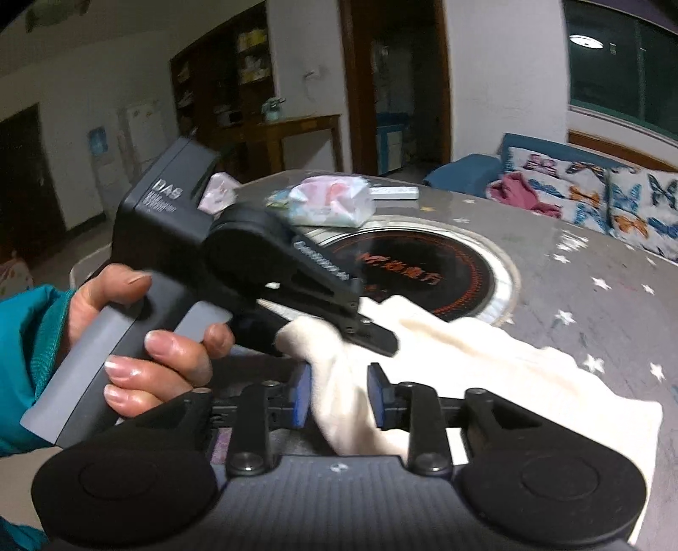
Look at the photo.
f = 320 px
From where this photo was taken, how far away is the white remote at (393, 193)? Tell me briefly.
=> It's roughly 58.3 centimetres from the lens.
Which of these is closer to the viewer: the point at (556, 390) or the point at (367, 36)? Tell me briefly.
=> It looks like the point at (556, 390) is nearer.
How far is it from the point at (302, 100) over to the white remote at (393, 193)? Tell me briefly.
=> About 239.1 centimetres.
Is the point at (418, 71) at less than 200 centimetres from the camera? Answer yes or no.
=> no
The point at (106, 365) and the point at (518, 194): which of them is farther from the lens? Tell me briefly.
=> The point at (518, 194) is more distant.
